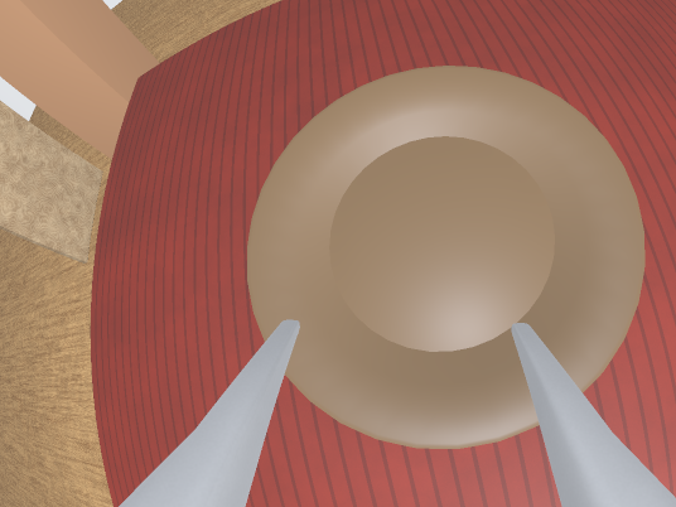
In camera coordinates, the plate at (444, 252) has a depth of 7.9 inches.
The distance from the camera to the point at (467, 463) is 6.5 inches.
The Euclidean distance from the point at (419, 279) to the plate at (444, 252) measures 0.8 inches.
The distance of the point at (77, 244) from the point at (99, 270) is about 66.9 inches.
